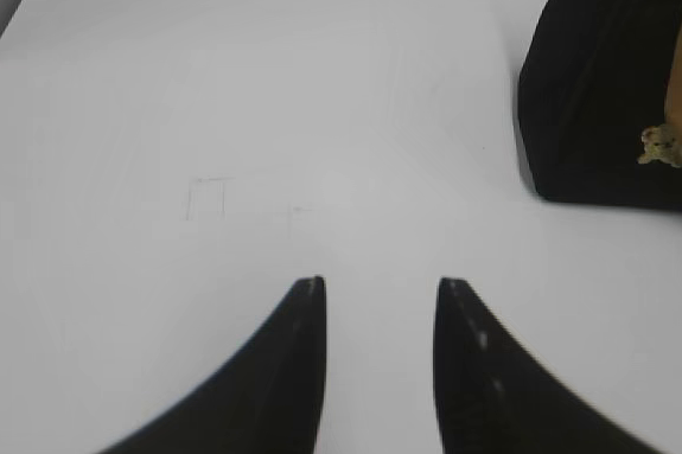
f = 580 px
Find the left/right offset of the black bag at pixel (606, 76) relative to the tips of the gripper. A rough figure will do. Say it as you would aloud.
=> Eleven centimetres to the right.
how much further forward from the gripper tips to the black bag at pixel (606, 76)
A rough figure will do. Say it as you would aloud.
=> Nineteen centimetres.
